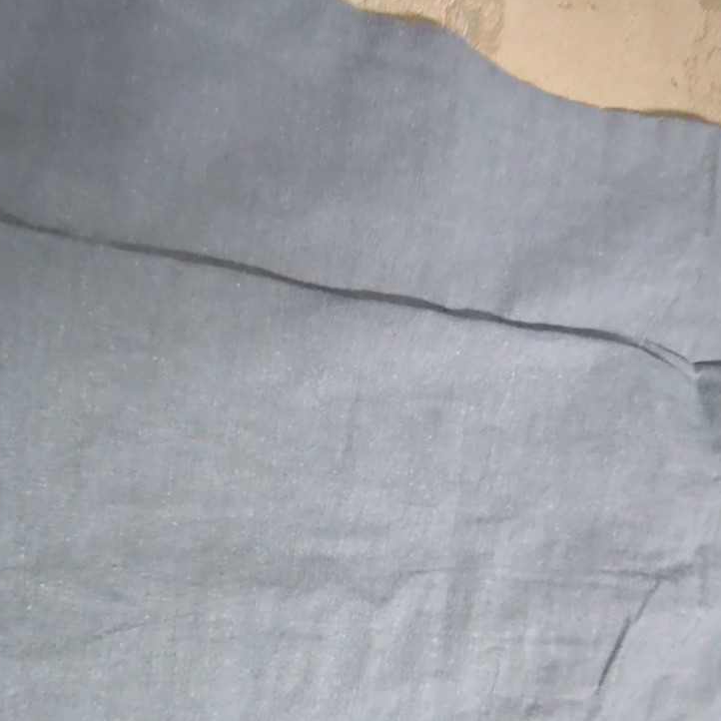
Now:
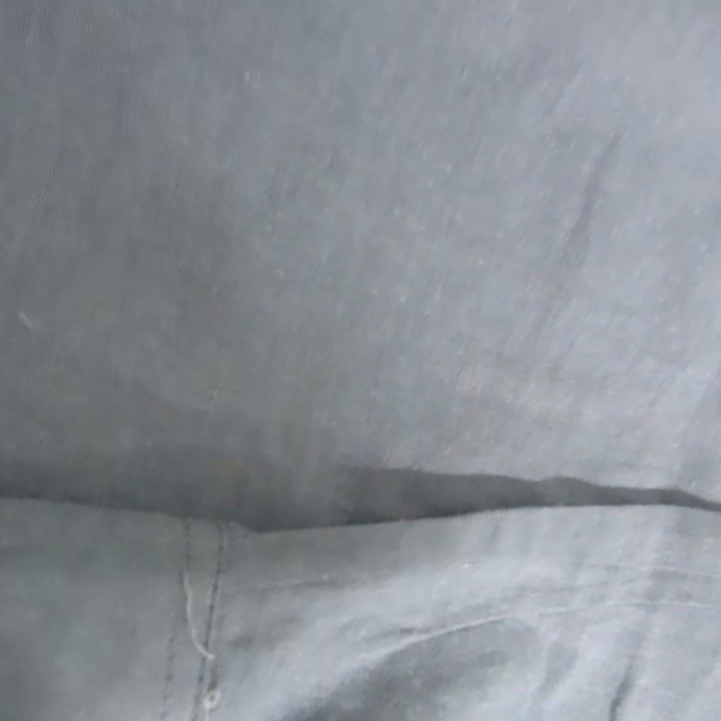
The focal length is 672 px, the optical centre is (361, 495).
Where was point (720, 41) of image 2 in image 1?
[405, 331]
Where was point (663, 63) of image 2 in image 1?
[374, 352]
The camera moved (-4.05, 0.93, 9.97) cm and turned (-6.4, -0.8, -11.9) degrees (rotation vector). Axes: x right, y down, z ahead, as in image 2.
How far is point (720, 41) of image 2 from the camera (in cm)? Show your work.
Match in image 1: (405, 331)
Lens distortion: small, but non-square pixels can throw off triangulation
Depth by eye: about 13.7 cm
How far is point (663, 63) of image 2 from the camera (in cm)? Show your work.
Match in image 1: (374, 352)
Lens distortion: small, but non-square pixels can throw off triangulation
Depth by eye: about 13.5 cm
